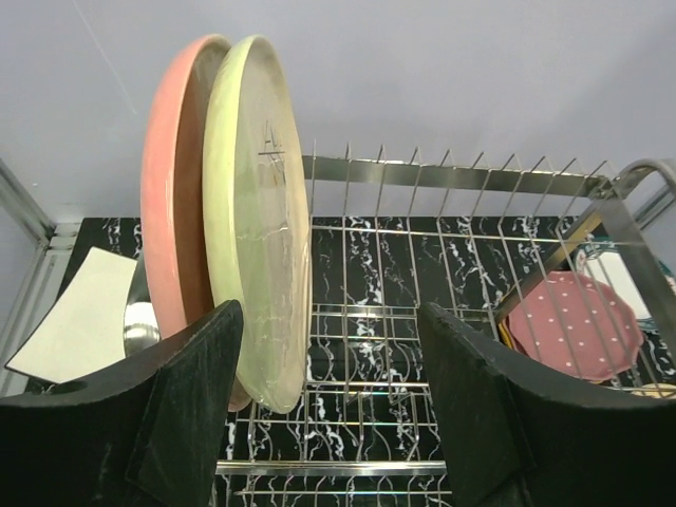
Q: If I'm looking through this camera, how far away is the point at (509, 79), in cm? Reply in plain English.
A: 58.3 cm.
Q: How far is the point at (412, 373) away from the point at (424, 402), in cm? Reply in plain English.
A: roughly 4.7 cm
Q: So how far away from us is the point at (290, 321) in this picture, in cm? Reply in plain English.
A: I'd estimate 26.6 cm.
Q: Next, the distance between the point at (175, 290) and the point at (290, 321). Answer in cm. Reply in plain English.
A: My estimate is 11.9 cm.
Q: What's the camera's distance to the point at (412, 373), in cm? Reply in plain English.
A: The camera is 64.1 cm from the point at (412, 373).
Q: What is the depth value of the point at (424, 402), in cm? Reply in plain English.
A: Close to 61.6 cm.
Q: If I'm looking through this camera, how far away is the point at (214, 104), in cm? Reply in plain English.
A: The point at (214, 104) sits about 16.5 cm away.
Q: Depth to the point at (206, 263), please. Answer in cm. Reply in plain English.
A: It's 17.2 cm away.
